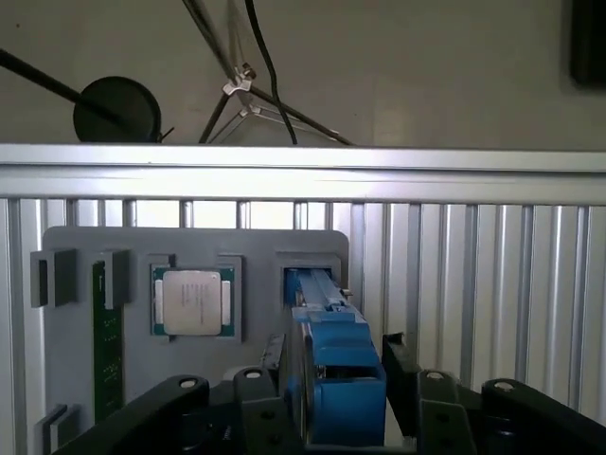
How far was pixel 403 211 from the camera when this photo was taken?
0.265 meters

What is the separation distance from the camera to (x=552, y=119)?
107.2cm

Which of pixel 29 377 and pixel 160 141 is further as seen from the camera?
pixel 160 141

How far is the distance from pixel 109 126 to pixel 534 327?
105.9 cm

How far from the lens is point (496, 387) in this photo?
0.365ft

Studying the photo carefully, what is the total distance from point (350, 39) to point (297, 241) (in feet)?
3.271

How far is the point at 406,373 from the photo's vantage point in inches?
4.93

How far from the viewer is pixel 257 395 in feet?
0.341

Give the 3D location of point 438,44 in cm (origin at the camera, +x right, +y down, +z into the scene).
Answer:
(39.1, -54.2, 106.9)

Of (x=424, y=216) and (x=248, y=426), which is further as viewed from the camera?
(x=424, y=216)

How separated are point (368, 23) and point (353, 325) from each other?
113.9cm

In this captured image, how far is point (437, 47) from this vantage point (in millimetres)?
1069

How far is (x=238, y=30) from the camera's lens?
105.6 centimetres

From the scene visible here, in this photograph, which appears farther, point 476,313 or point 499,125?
point 499,125

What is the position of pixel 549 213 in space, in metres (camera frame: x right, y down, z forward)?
(0.178, -0.014, 0.268)

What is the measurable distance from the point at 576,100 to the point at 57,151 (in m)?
1.302

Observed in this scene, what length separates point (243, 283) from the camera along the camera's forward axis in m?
0.245

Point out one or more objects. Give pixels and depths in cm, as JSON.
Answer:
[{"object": "disk", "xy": [326, 303], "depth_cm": 15.9}, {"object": "blue bracket", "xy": [346, 389], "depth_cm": 11.2}, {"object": "grey fixture", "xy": [256, 247], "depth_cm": 24.6}]
